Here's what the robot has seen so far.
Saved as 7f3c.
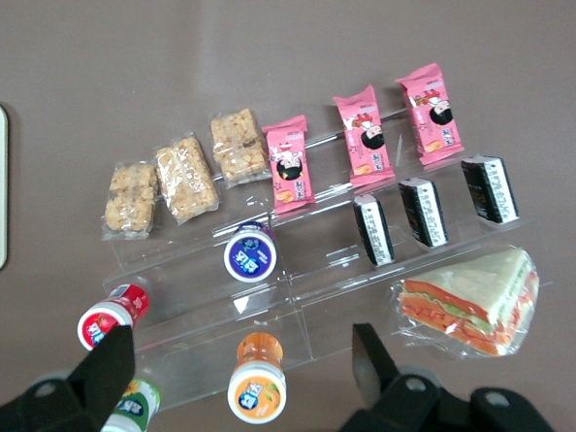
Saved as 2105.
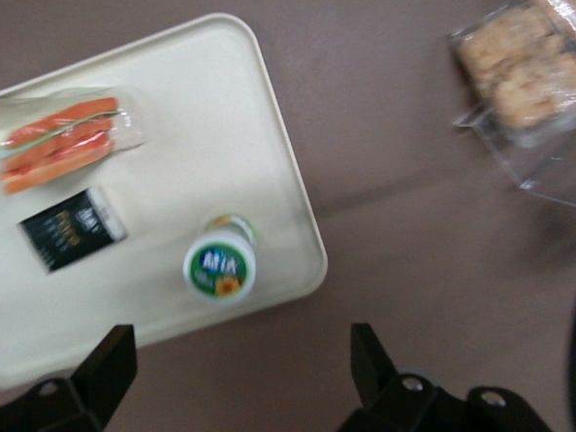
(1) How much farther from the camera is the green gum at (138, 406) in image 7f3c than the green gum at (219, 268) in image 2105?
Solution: 13.7 centimetres
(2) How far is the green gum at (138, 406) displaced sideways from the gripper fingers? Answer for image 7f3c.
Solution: 13.5 centimetres left
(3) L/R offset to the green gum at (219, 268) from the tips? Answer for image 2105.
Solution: 2.7 centimetres left
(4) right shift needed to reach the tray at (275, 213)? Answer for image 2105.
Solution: yep
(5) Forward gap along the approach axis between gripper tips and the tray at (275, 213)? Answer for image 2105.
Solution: 20.7 centimetres
